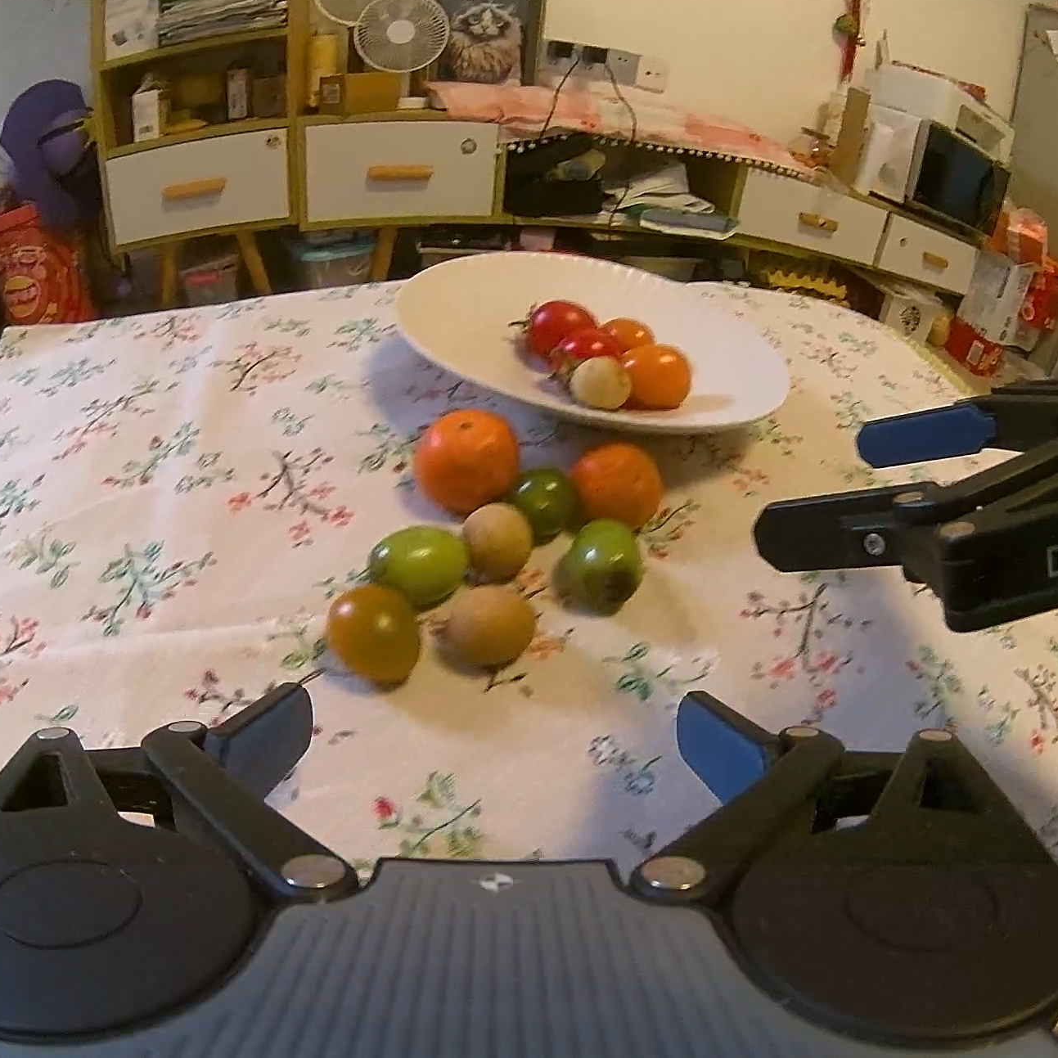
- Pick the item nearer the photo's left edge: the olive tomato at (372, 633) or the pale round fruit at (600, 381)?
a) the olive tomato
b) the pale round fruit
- a) the olive tomato
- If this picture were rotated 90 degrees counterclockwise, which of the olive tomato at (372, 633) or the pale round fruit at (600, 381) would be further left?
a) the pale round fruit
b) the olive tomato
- a) the pale round fruit
